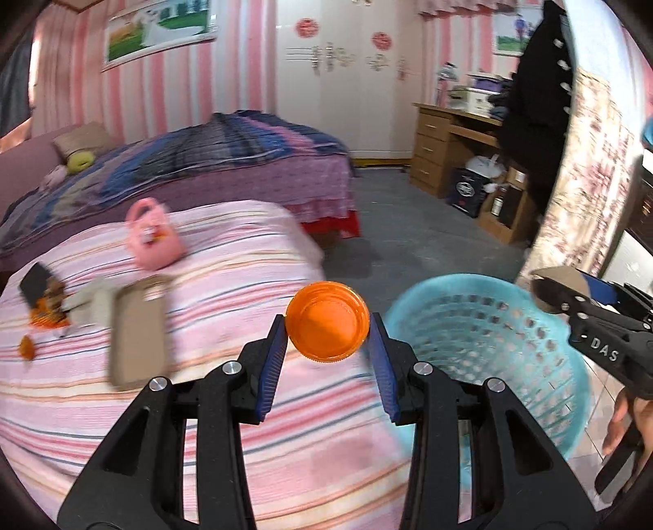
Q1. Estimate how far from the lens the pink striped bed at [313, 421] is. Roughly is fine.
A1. 151 millimeters, roughly.

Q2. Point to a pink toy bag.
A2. [150, 234]

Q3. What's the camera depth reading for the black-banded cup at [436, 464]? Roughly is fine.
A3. The camera can't see the black-banded cup from here.

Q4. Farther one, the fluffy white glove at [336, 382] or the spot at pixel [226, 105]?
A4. I don't see a fluffy white glove.

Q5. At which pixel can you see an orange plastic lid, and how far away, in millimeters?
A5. [327, 321], 115 millimeters

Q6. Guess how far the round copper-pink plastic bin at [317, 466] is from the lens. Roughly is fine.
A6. I can't find the round copper-pink plastic bin in this picture.

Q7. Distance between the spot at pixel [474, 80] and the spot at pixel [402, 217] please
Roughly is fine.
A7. Approximately 1414 millimeters.

